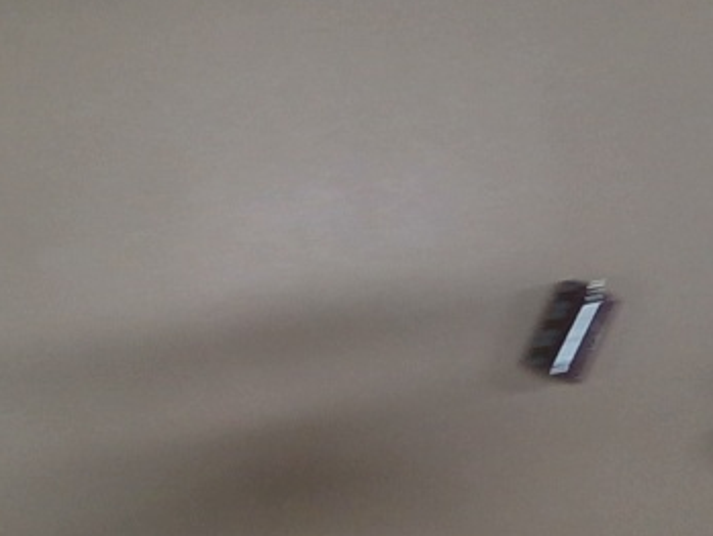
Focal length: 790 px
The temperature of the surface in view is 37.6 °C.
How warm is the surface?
37.6 °C
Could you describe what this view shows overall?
A plain, greyish-beige surface fills the view, with soft, dark shadows stretching across its lower part. A small dark object with a pale strip along it sits towards the right, and the picture is rather blurry.
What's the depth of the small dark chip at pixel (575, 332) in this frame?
16.5 inches
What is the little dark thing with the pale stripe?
It looks like a small electronic chip or module
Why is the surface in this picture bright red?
It isn't red; it's greyish beige.
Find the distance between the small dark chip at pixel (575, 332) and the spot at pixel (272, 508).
7.5 inches
